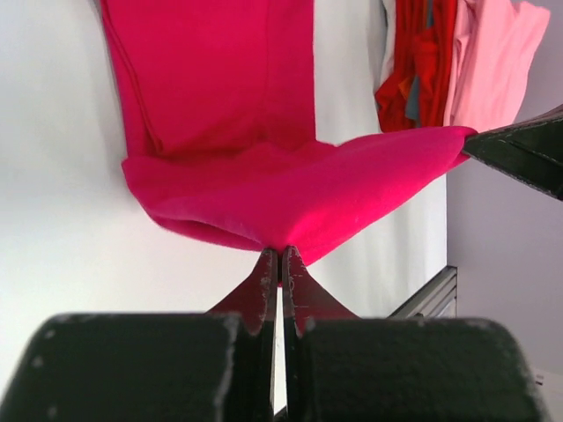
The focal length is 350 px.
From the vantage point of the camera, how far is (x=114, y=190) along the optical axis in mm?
261

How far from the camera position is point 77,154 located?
0.790 feet

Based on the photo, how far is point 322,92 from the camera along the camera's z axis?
16.88 inches

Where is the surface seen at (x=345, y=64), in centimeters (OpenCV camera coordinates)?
(8.5, -19.5, 45.8)

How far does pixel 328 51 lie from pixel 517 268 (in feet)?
2.096

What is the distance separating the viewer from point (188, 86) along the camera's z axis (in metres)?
0.289

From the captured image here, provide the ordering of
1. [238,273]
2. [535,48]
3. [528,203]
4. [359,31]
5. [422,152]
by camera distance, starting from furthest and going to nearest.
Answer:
[528,203] > [535,48] > [359,31] > [238,273] > [422,152]

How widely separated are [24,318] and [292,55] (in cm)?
33.8

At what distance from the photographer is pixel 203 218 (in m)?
0.188

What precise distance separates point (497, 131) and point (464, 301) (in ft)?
2.242

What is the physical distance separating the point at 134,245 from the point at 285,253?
186mm

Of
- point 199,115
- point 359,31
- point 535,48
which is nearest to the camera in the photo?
point 199,115

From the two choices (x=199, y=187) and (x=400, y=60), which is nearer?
(x=199, y=187)

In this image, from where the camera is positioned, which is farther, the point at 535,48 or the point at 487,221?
the point at 487,221

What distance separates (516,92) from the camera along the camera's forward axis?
561 millimetres

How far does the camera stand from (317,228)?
0.569 ft

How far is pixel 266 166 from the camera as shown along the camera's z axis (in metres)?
0.329

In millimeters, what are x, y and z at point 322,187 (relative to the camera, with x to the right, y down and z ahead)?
(22, -13, 191)

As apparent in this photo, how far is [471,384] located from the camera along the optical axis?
31mm

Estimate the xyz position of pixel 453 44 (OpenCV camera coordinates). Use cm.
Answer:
(22.6, -21.9, 44.9)

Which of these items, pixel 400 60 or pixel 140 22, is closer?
pixel 140 22

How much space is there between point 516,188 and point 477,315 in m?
0.327

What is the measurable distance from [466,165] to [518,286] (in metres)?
0.290
